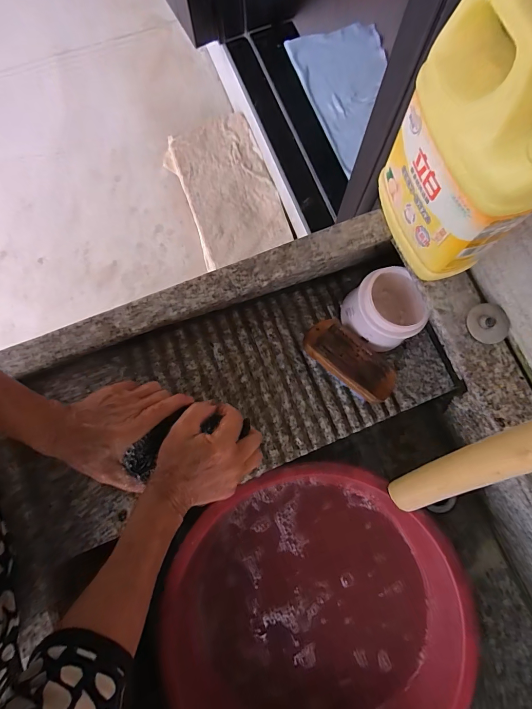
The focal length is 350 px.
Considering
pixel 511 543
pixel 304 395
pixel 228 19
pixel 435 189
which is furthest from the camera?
pixel 228 19

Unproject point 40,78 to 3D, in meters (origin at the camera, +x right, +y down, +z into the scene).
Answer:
(-0.919, -1.127, 1.443)

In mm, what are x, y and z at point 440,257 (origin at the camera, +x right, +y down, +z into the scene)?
(176, -98, 357)

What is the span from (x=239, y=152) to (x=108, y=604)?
4.180 feet

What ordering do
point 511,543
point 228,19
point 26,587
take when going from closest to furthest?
point 26,587
point 511,543
point 228,19

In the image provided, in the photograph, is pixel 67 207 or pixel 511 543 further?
pixel 67 207

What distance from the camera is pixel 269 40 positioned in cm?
115.2

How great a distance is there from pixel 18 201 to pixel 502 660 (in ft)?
5.894

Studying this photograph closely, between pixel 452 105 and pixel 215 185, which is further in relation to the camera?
pixel 215 185

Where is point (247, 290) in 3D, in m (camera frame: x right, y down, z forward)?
(-0.022, -0.077, 0.423)

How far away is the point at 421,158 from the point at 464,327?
0.640 feet

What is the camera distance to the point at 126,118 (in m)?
1.421

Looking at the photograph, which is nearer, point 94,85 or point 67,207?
point 67,207

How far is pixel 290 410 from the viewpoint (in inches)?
18.23

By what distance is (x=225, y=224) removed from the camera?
3.751 ft

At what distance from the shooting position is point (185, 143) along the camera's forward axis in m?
1.220

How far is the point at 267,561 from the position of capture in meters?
0.500

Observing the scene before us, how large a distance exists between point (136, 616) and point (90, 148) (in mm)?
1626

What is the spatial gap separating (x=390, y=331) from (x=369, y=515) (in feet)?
0.912

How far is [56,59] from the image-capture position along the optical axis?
148.2 centimetres

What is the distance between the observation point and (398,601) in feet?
1.587

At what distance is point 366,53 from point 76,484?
1.374 meters

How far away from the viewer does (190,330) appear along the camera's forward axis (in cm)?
47.4
